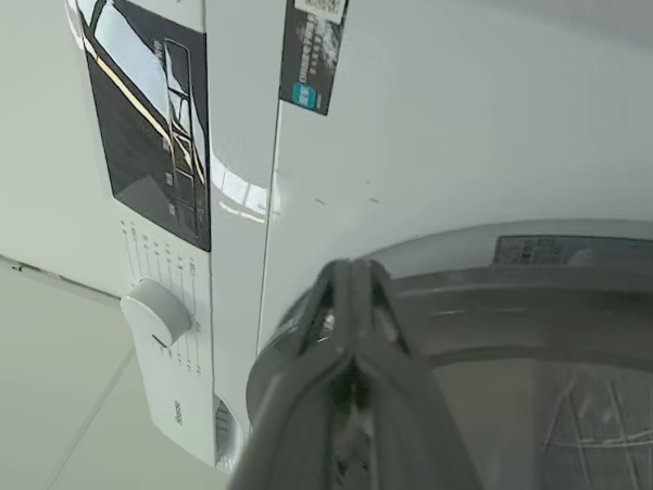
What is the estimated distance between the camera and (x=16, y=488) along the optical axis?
1224 millimetres

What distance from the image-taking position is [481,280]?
249 millimetres

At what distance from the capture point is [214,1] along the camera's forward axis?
0.241 m

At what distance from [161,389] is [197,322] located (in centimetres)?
14.6

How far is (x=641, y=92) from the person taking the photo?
204 mm

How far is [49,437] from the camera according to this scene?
131.6 centimetres

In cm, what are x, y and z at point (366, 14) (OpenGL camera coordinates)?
(1.6, 9.4, -21.8)

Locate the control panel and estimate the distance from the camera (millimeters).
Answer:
[145, 111], 309 millimeters

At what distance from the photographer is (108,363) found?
4.896ft

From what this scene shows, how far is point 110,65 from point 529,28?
0.221 metres

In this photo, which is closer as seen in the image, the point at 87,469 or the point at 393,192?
the point at 393,192

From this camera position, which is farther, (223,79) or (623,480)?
(623,480)

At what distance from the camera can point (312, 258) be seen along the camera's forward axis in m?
0.327

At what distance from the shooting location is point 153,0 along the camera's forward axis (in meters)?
0.257

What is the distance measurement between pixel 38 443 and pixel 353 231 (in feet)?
4.332

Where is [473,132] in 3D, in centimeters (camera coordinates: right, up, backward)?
(6.5, 5.0, -23.6)

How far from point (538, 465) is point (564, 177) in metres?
0.376

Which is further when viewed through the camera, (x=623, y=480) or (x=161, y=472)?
(x=161, y=472)
